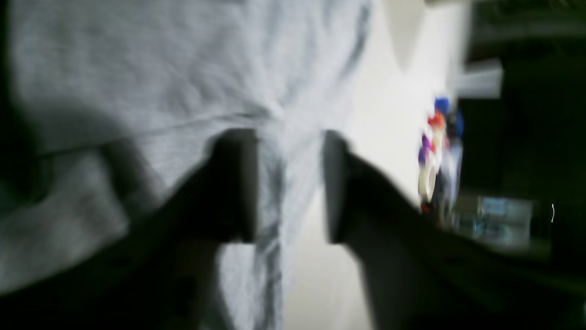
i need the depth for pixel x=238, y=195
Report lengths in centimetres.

Roughly 8.5 cm.

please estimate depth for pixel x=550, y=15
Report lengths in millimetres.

1188 mm or so.

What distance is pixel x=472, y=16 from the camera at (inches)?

50.1 in.

